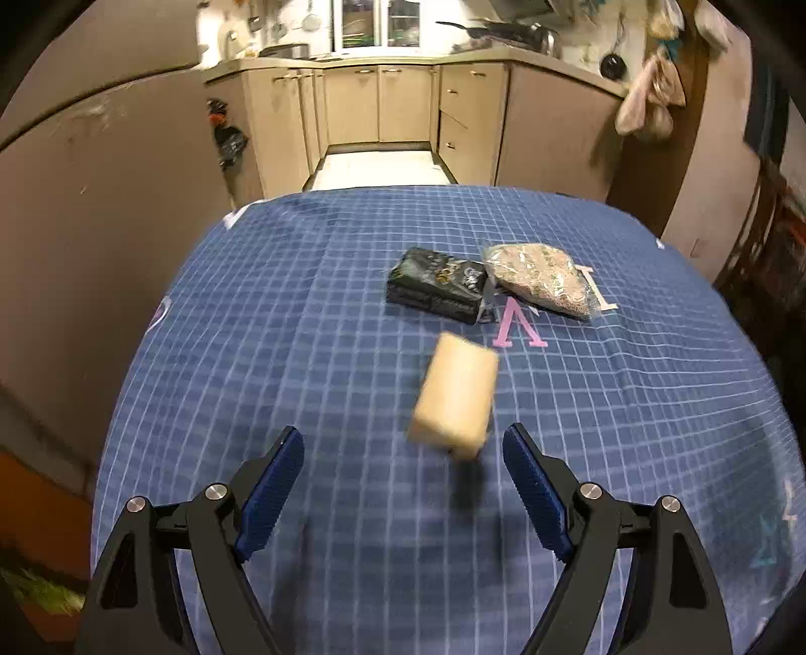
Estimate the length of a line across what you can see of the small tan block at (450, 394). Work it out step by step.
True span: about 3.1 cm
Endpoints: (422, 385), (490, 408)
Span in pixels = sqrt((490 - 422)^2 + (408 - 385)^2) = 72 px
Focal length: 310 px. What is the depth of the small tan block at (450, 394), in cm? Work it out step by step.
Depth = focal length * true span / span in pixels = 310 * 3.1 / 72 = 13.3 cm
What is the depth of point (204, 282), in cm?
22.4
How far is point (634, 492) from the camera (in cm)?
11.9
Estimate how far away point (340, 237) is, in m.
0.26
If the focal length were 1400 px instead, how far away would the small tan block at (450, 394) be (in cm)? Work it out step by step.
Depth = focal length * true span / span in pixels = 1400 * 3.1 / 72 = 60.3 cm
